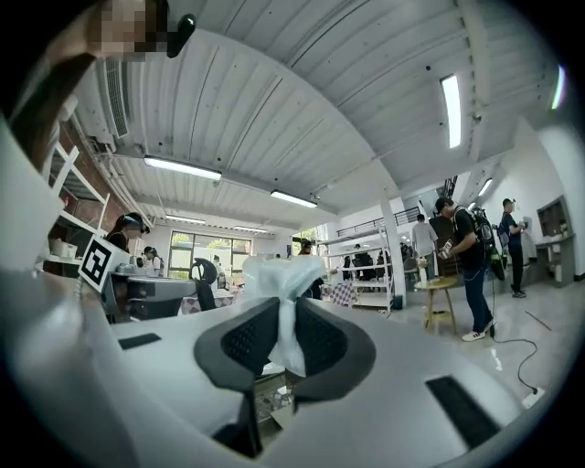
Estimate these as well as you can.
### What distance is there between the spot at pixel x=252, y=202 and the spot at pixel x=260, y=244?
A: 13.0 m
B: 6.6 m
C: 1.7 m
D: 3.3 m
C

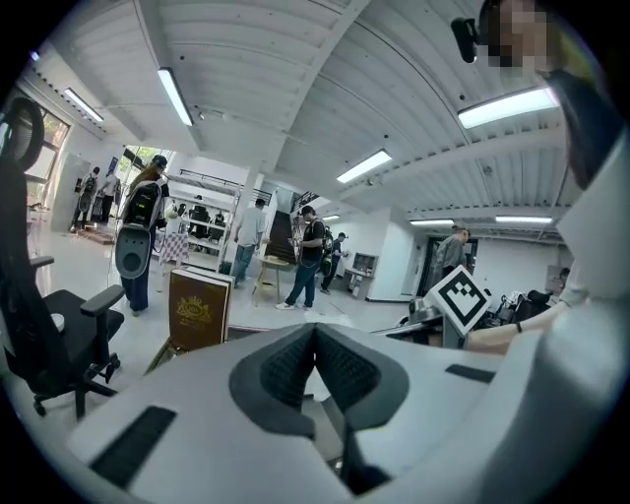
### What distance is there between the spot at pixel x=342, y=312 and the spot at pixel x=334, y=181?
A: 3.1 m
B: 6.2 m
A

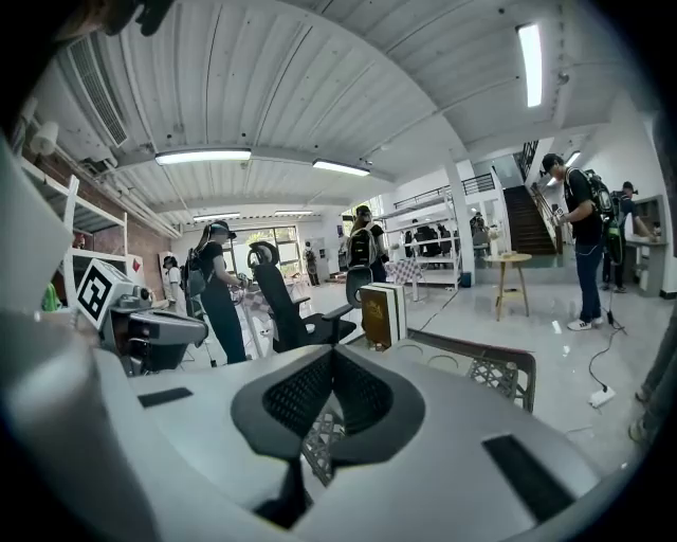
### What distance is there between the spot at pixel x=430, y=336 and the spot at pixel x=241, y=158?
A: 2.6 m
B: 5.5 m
A

